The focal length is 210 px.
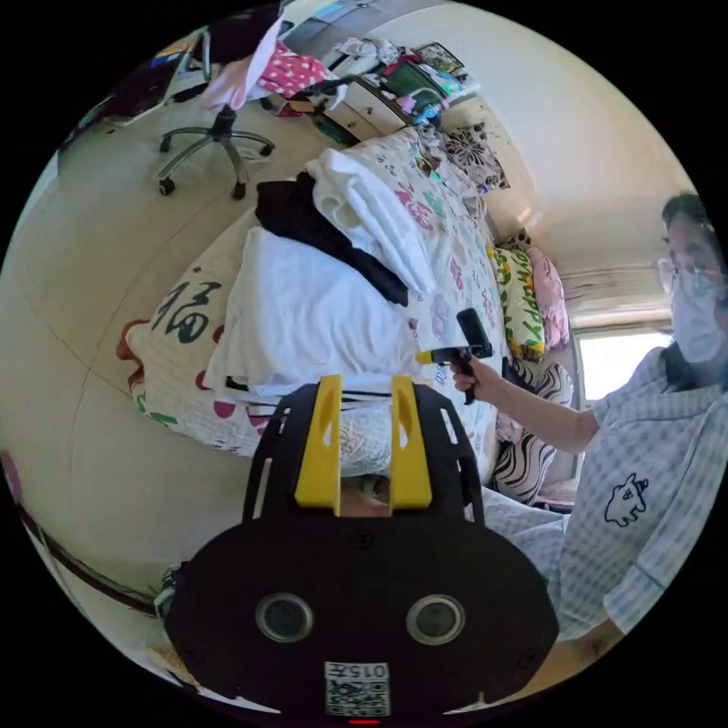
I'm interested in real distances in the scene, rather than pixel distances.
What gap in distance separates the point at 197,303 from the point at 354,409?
272 mm

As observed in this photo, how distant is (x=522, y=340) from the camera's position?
3.527ft

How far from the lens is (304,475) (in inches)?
2.65

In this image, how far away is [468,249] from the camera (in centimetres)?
83.2

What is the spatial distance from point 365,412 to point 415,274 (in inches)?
9.85

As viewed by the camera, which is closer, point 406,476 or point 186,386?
point 406,476

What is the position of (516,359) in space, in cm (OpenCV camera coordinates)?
(104.0, -8.5, 124.5)

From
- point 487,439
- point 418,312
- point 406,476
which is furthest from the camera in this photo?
point 487,439

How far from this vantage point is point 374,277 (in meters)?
0.313

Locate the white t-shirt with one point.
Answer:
(303,318)

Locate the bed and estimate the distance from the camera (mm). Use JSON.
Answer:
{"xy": [470, 273], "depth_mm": 790}

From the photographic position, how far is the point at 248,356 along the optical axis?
0.591 ft

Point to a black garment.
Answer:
[318, 227]

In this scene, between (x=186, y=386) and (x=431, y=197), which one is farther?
(x=431, y=197)

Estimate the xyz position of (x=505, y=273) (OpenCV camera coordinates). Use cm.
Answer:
(93.4, -66.1, 115.0)

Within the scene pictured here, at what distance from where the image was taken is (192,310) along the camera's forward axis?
0.676 feet

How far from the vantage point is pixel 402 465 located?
71 mm

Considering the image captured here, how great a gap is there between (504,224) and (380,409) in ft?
6.385

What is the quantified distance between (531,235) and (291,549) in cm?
222.6

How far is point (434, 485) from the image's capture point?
2.50 inches
